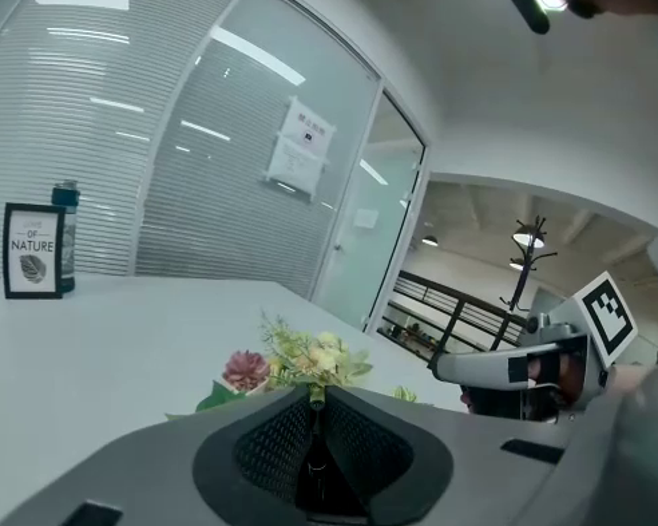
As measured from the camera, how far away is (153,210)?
68.7 centimetres

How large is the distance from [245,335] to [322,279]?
3.442 ft

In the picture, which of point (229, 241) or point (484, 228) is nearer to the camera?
point (229, 241)

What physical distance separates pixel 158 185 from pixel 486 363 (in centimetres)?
108.6

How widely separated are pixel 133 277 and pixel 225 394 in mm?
612

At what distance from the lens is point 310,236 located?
1.29 meters

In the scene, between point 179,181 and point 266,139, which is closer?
point 179,181

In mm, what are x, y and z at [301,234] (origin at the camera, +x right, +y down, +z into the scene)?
(-168, -175, 1240)

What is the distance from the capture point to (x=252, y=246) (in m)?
1.05

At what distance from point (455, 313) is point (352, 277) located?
115.5 cm

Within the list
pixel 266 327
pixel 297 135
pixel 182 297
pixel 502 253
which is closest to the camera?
pixel 266 327

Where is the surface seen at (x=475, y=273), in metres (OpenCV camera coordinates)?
(3.615, 0.188, 4.423)

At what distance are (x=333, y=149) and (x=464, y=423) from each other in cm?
140.4

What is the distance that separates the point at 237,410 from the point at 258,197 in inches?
42.18

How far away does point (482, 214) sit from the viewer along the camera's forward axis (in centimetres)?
407.9

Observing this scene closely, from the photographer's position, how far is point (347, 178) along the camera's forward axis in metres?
1.35

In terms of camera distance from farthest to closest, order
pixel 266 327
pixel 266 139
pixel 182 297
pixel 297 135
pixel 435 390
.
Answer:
pixel 297 135 → pixel 266 139 → pixel 182 297 → pixel 435 390 → pixel 266 327

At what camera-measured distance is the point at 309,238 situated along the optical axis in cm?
129.0

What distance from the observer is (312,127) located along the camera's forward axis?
107.3cm

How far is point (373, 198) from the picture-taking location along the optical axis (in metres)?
2.10

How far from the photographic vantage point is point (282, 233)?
115.3 cm

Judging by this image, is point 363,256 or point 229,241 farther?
point 363,256

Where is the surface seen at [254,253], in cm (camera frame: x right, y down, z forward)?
(-40.6, -5.6, 106.9)
